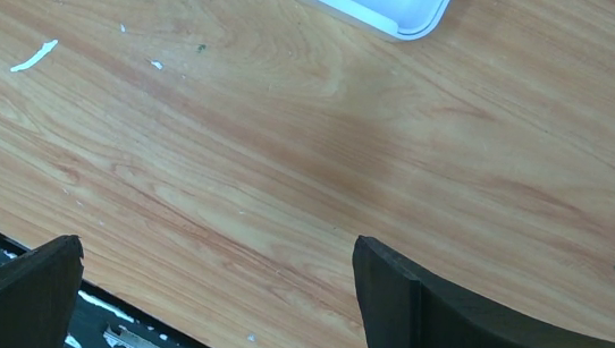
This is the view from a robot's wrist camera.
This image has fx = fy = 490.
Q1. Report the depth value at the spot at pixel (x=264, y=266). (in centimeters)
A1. 27.1cm.

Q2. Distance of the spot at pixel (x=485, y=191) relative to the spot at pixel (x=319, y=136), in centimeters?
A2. 8.6cm.

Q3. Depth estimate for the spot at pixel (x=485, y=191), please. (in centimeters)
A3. 25.7cm.

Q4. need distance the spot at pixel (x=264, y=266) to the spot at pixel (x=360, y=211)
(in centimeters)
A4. 6.1cm.

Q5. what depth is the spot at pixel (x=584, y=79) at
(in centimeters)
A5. 24.5cm.

